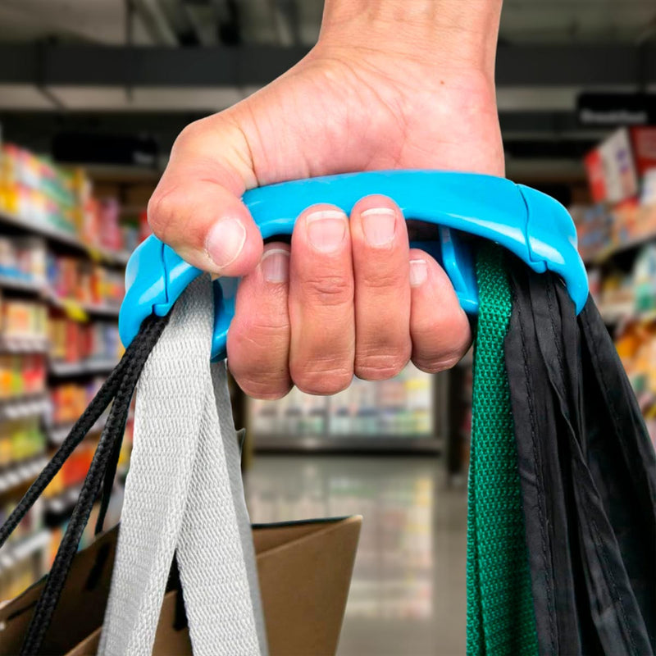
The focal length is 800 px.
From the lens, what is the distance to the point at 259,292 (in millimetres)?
678

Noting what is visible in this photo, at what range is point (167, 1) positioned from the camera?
27.5ft

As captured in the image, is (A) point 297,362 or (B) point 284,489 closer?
(A) point 297,362

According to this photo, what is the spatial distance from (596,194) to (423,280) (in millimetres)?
5770

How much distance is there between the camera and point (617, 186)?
5.48 meters

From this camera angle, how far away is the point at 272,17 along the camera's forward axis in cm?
793

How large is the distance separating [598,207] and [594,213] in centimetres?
7

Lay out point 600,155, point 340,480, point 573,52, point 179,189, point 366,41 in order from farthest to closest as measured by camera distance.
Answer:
1. point 340,480
2. point 573,52
3. point 600,155
4. point 366,41
5. point 179,189

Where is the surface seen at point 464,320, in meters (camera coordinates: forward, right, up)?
(0.69, 0.12, 0.01)

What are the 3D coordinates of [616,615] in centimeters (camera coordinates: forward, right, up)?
(59, 21, -21)

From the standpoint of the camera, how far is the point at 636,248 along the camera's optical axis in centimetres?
525

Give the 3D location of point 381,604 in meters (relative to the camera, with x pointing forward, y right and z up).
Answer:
(4.50, 0.30, -1.55)

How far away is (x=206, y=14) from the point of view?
8664 millimetres

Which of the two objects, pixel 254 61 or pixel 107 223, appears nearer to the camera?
pixel 107 223

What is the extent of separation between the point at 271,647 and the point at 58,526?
4.41m

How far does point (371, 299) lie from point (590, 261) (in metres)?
5.65

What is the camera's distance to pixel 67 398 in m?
5.25

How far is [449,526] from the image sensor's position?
265 inches

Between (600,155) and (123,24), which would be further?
(123,24)

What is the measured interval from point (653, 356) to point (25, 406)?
11.0 ft

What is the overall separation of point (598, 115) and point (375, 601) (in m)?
5.15

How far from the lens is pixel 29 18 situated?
8156 mm

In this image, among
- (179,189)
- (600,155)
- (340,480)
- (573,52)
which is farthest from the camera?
(340,480)
